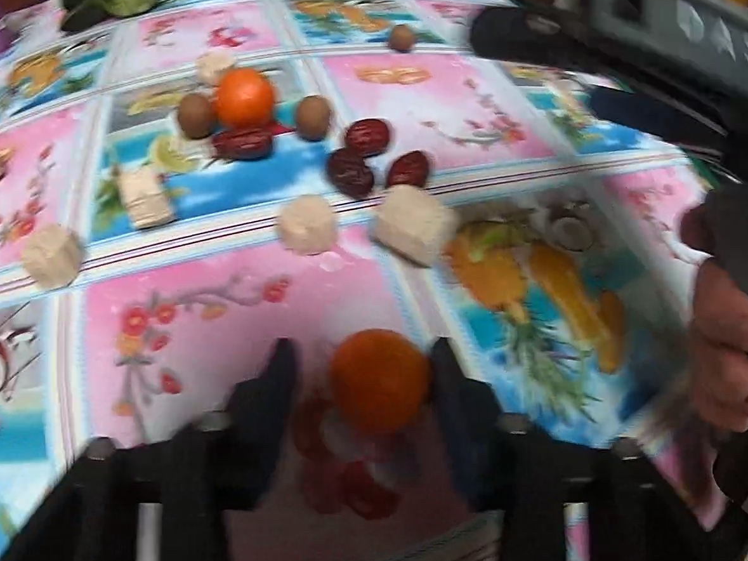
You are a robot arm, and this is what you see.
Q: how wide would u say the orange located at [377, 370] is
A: About 1.1 in across.
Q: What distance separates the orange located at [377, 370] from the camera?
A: Somewhere near 4.1 in.
